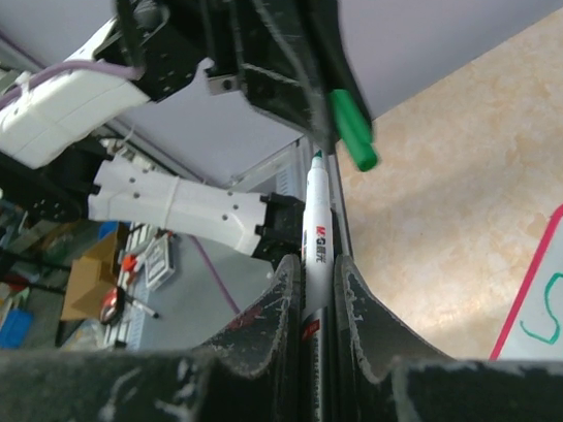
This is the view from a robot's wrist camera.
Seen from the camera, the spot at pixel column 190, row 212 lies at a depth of 21.0 inches.
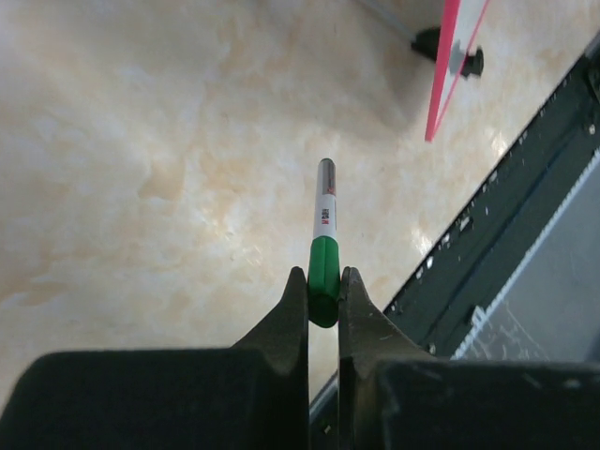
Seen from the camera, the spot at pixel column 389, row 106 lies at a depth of 14.9 inches.
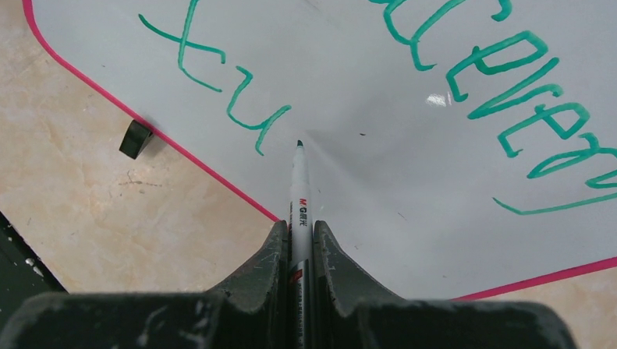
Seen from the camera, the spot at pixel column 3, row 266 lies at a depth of 10.2 inches.
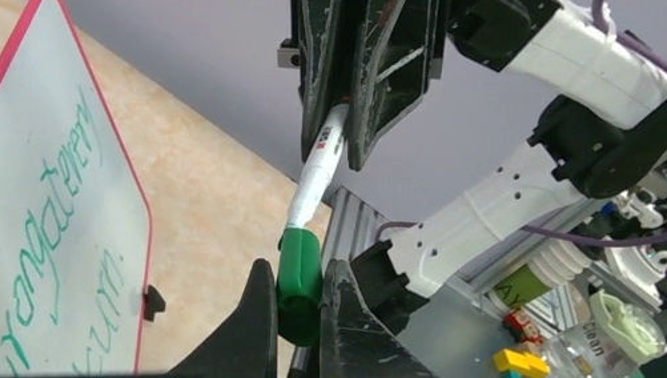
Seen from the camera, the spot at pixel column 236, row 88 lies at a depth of 35.8 inches.
